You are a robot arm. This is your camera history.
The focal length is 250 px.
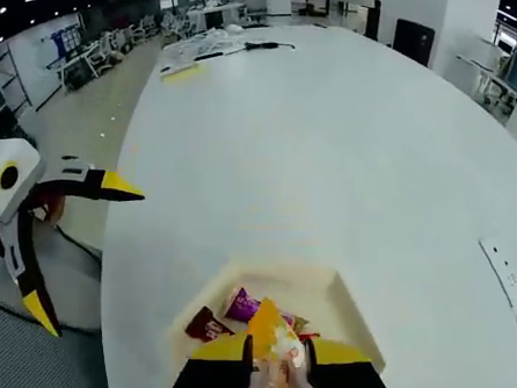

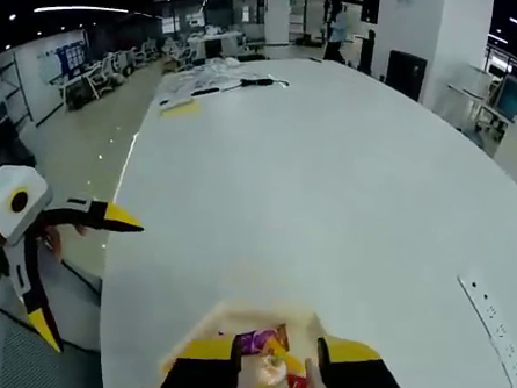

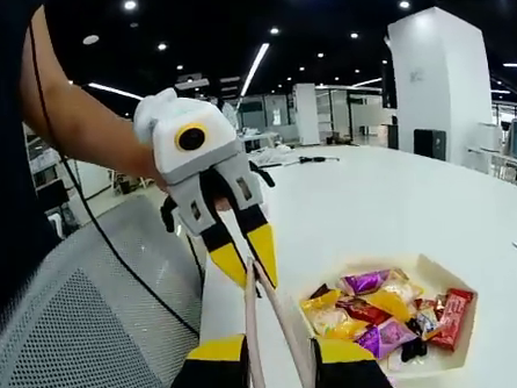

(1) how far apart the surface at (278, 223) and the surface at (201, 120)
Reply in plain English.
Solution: Approximately 35.9 centimetres.
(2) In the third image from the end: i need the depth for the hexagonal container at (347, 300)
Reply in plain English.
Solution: I'd estimate 22.0 centimetres.
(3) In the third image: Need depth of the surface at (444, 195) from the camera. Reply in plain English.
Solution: It's about 55.9 centimetres away.
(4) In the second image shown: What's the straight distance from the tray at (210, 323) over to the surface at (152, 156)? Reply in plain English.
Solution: Around 46.9 centimetres, point to point.
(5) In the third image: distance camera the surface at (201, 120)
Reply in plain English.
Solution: Roughly 19.4 centimetres from the viewpoint.
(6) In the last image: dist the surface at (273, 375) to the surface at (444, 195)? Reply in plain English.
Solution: Close to 66.9 centimetres.
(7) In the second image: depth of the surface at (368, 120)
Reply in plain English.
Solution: About 71.6 centimetres from the camera.
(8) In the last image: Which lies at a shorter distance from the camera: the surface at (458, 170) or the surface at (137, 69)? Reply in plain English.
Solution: I'd say the surface at (458, 170).
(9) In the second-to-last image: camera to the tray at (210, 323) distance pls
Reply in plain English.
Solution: 25.7 centimetres from the camera.
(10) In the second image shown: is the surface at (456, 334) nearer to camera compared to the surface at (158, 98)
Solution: yes
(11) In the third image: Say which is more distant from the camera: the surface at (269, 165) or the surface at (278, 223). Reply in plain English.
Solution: Probably the surface at (269, 165).
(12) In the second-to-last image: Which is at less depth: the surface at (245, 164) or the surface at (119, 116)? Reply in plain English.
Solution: The closer one is the surface at (245, 164).
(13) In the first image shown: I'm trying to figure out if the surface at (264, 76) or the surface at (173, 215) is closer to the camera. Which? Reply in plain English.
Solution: Closer: the surface at (173, 215)
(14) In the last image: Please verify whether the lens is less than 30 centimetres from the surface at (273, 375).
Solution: yes
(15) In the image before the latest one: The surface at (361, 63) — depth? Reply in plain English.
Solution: 295.7 centimetres from the camera.
